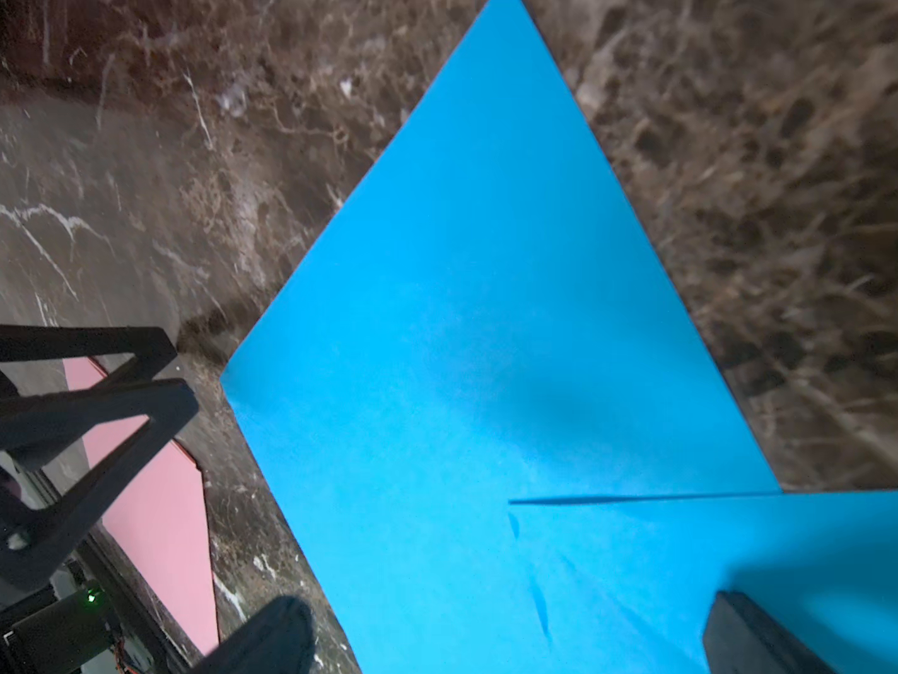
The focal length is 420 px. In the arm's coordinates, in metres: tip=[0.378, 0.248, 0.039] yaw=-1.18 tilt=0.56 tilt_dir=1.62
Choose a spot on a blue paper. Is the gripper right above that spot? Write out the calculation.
Blue paper: pixel (471, 362)
Going straight down, the gripper lands at: (561, 546)
Gap right in the picture ≈ -0.029 m
Gap up in the picture ≈ 0.045 m
Picture right, in the arm's axes = (cos(yaw), sin(yaw)) = (cos(-1.18), sin(-1.18)) = (0.381, -0.925)
Picture up, in the arm's axes = (-sin(yaw), cos(yaw)) = (0.925, 0.381)
Move = gap right × picture right + gap up × picture up = -0.029 × (0.381, -0.925) + 0.045 × (0.925, 0.381) = (0.031, 0.044) m
Goal = tip + move = (0.378, 0.248) + (0.031, 0.044) = (0.409, 0.292) m
Distance to move = √(0.031² + 0.044²) = 0.054 m
Lined up (within 0.02 m)? 0.054 ≥ 0.02, so no
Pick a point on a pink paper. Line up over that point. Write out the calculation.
Pink paper: pixel (156, 522)
Going straight down, the gripper lands at: (561, 546)
Gap right in the picture ≈ -0.310 m
Gap up in the picture ≈ -0.104 m (measured parallel to the ground, though from here the point appears above the landing spot)
Picture right, in the arm's axes = (cos(yaw), sin(yaw)) = (cos(-1.18), sin(-1.18)) = (0.381, -0.925)
Picture up, in the arm's axes = (-sin(yaw), cos(yaw)) = (0.925, 0.381)
Move = gap right × picture right + gap up × picture up = -0.310 × (0.381, -0.925) + (-0.104) × (0.925, 0.381) = (-0.214, 0.247) m
Goal = tip + move = (0.378, 0.248) + (-0.214, 0.247) = (0.164, 0.495) m
Distance to move = √((-0.214)² + 0.247²) = 0.327 m
Lined up before moving (within 0.02 m)? 0.327 ≥ 0.02, so no
